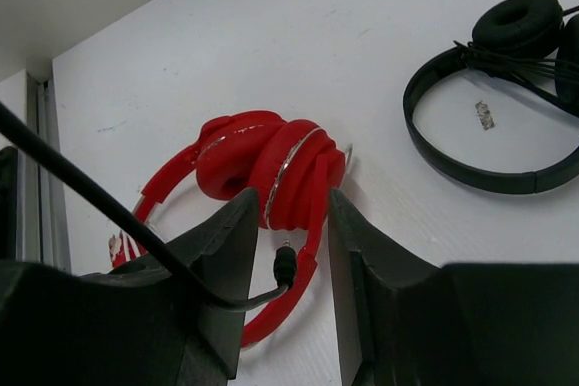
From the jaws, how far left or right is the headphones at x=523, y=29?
About 174 millimetres right, I think.
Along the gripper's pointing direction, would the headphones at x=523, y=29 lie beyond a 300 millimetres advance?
no
